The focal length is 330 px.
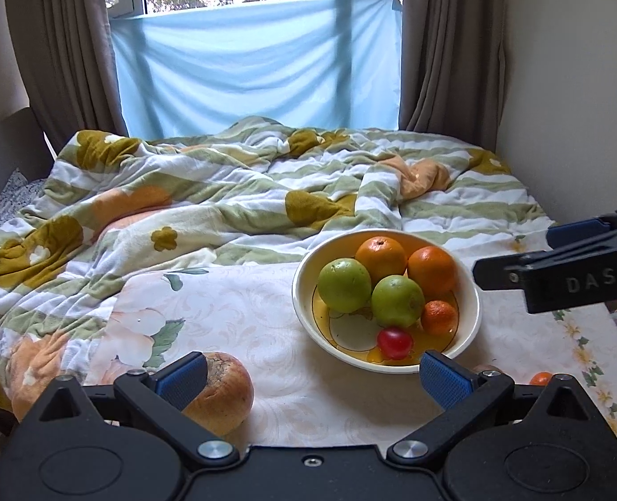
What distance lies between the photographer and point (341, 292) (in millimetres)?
316

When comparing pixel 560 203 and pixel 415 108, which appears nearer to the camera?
pixel 560 203

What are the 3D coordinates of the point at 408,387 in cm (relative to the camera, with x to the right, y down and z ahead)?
(9.2, 12.4, 27.5)

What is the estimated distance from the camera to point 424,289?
13.15 inches

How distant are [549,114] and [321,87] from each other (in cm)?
97.0

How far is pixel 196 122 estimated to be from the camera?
1.435 m

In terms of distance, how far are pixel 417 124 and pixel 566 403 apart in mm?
1470

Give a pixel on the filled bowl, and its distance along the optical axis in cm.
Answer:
[473, 310], 30.8 cm

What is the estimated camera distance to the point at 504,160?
1217 mm

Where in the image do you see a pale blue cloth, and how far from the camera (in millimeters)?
(255, 66), 1307 millimeters

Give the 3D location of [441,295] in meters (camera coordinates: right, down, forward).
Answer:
(0.144, 0.047, 0.337)

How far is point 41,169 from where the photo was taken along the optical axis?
1134 millimetres

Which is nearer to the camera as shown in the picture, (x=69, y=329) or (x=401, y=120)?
(x=69, y=329)

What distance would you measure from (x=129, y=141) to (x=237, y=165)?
1.251ft

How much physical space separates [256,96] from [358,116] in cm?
48.1

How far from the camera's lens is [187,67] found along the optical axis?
4.172 ft

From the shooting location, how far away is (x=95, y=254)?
74.0cm

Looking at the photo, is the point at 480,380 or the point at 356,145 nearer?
the point at 480,380

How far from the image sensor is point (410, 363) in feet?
0.950
